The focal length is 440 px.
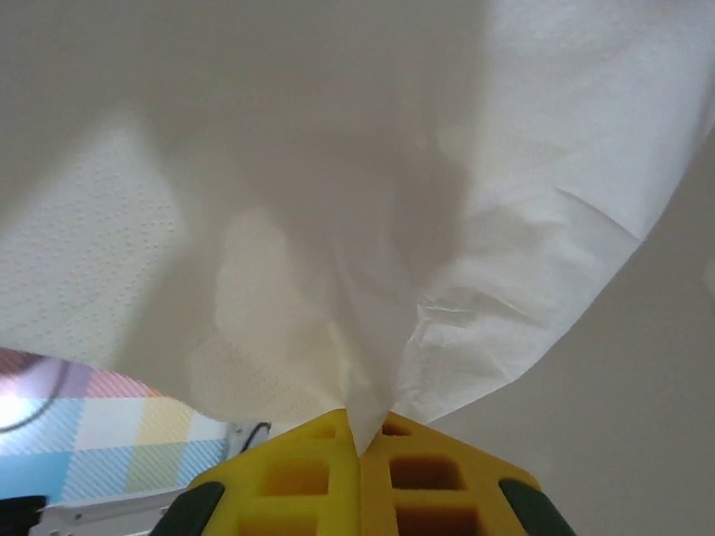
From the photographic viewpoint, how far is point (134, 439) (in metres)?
0.710

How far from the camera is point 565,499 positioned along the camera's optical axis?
13.80 inches

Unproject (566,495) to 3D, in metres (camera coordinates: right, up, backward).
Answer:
(0.173, -0.183, -0.351)

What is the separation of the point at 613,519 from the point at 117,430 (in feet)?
2.225

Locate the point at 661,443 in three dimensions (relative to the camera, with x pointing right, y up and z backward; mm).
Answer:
(221, -124, -310)

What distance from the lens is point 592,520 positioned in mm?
335

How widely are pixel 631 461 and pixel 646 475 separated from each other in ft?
0.037

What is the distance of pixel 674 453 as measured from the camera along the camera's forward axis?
0.303 metres

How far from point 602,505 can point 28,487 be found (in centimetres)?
72.3

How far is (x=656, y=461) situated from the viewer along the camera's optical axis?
310 mm

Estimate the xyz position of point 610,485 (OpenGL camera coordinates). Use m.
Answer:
(0.196, -0.164, -0.330)

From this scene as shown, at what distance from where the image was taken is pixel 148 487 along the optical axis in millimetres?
736

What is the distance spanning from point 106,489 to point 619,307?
2.509 feet

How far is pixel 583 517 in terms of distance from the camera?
0.340m

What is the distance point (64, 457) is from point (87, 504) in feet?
0.814

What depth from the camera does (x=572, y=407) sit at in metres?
0.360

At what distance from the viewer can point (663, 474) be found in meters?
0.306
